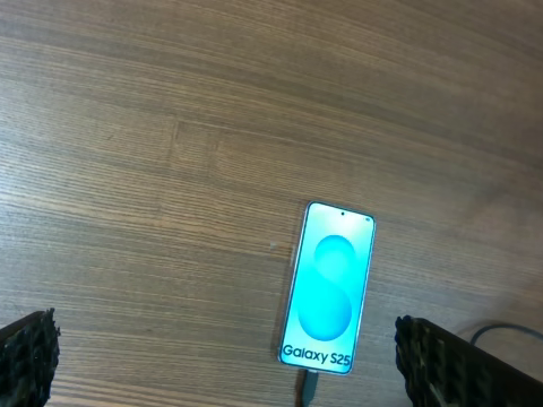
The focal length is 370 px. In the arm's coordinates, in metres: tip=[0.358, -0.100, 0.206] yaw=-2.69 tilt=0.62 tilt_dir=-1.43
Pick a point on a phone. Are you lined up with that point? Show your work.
Phone: pixel (320, 332)
Going straight down, the gripper lands at: (176, 277)
Gap right in the image ≈ 0.128 m
Gap up in the image ≈ -0.048 m
Image right, in the arm's axes = (cos(yaw), sin(yaw)) = (cos(-2.69), sin(-2.69)) = (-0.900, -0.436)
Image up, in the arm's axes = (-sin(yaw), cos(yaw)) = (0.436, -0.900)
Move = gap right * image right + gap up * image up = 0.128 * (-0.900, -0.436) + (-0.048) * (0.436, -0.900) = (-0.136, -0.013) m
New position = tip + move = (0.358, -0.100) + (-0.136, -0.013) = (0.222, -0.113) m
Length of the move = sqrt((-0.136)^2 + (-0.013)^2) = 0.137 m
Lined up (within 0.02 m)? 0.137 >= 0.02, so no
